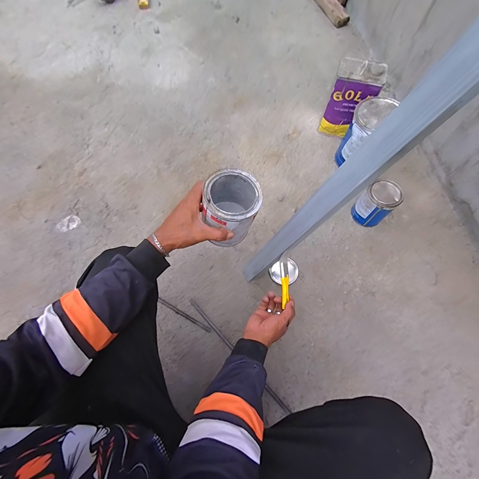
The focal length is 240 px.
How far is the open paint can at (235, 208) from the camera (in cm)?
47.4
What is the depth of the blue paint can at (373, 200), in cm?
79.5
